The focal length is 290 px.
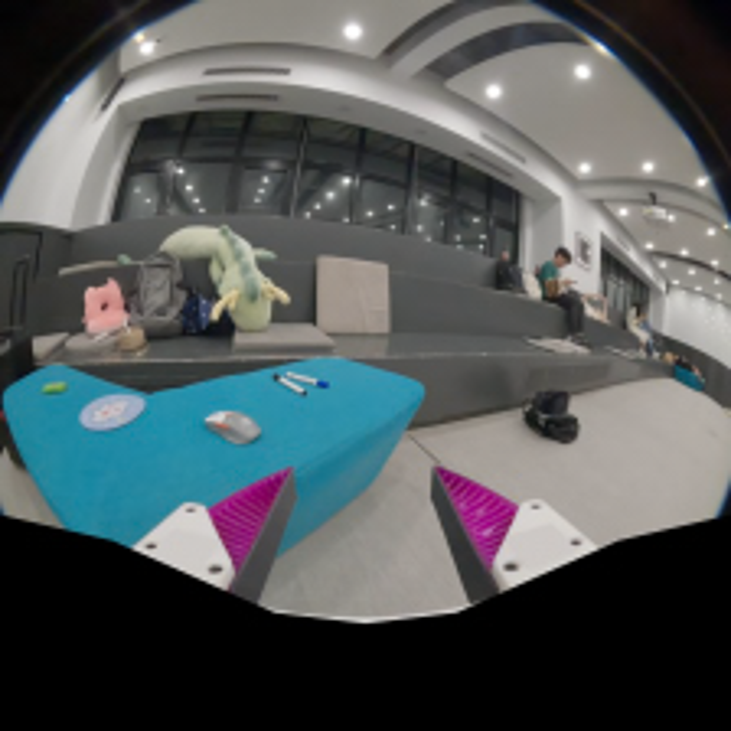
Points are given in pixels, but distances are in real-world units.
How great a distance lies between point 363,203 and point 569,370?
288.6 cm

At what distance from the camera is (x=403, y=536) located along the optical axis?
78.5cm

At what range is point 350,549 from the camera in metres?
0.72

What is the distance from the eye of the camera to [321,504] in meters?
0.62

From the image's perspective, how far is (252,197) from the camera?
2.52m

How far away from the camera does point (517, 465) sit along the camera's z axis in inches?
47.48

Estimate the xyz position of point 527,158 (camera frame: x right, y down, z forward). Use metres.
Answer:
(2.448, -3.128, 2.895)

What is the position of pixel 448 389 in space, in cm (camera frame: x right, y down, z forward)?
(44.1, 13.6, 147.3)

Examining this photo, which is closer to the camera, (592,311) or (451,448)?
(451,448)

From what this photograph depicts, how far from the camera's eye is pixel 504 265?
290.7 centimetres

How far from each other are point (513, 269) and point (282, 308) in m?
2.66

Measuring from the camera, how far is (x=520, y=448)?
1.35m

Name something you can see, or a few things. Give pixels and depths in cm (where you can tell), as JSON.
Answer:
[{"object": "small rounded grey mouse", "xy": [233, 422], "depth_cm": 48.2}, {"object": "flat oval disc", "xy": [112, 412]}, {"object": "smooth turquoise mat", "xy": [164, 442], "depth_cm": 41.6}]

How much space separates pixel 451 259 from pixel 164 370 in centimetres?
269.1

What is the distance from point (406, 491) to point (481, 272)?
8.876 ft

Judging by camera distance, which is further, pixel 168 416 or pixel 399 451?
pixel 399 451

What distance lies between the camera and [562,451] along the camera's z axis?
1302mm

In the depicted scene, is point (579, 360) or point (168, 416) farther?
point (579, 360)
